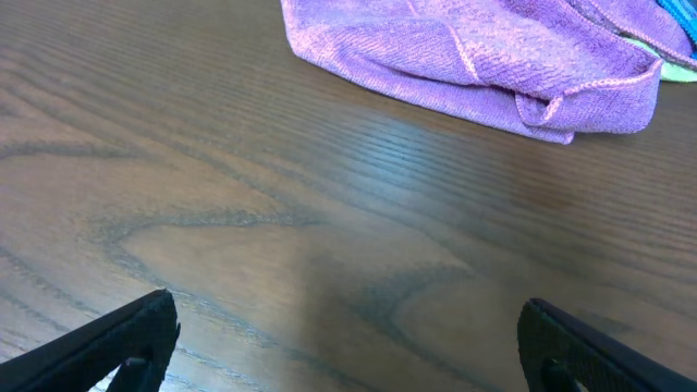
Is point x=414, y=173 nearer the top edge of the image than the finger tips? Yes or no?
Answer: Yes.
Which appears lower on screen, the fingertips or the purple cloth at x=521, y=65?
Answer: The fingertips.
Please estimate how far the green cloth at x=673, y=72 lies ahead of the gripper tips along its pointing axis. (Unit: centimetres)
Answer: 18.1 centimetres.
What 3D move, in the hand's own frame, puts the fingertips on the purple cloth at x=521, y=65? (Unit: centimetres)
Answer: Right 9.4 centimetres; up 5.5 centimetres; forward 13.1 centimetres.
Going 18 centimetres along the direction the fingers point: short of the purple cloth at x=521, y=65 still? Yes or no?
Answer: No.
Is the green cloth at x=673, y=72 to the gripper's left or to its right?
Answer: Right.
